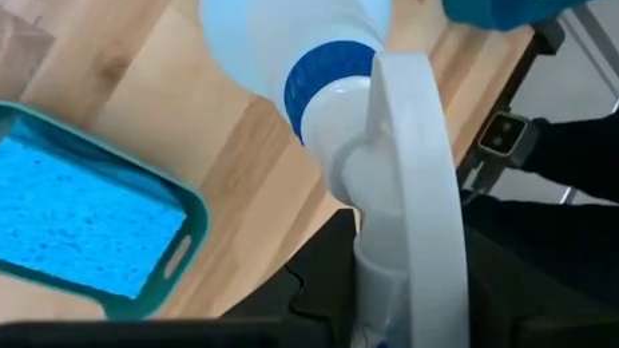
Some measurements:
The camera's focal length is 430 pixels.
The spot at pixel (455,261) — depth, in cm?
About 6.5 cm
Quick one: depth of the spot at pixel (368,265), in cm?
About 7.9 cm
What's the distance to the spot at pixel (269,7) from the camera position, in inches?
About 6.2 in
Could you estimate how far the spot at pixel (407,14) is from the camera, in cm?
About 38.4 cm
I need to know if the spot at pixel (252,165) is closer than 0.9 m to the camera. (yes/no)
Yes
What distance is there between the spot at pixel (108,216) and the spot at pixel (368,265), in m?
About 0.227 m
